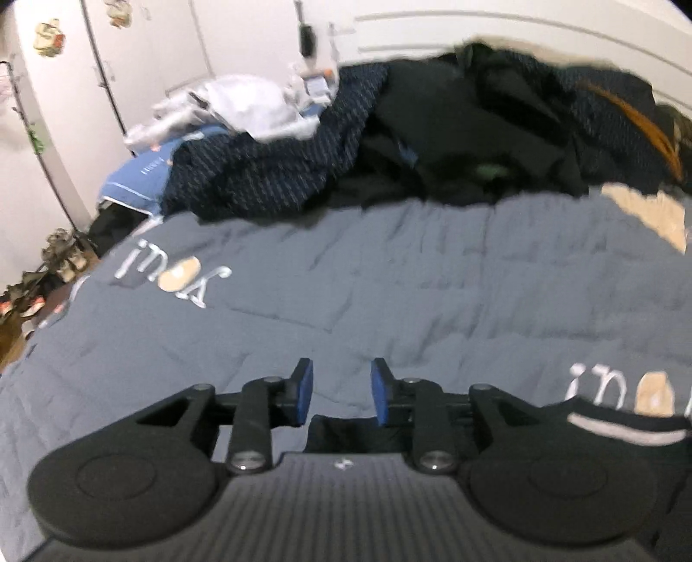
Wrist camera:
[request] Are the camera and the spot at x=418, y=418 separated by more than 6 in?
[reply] No.
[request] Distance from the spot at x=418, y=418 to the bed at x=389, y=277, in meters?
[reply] Around 0.252 m.
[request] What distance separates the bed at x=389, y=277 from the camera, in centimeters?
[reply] Around 32.0 cm.
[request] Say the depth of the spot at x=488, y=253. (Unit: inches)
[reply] Around 12.6 in.
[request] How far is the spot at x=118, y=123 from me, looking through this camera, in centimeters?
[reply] Around 124.5 cm.
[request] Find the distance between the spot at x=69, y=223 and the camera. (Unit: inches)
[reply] Around 55.1 in.
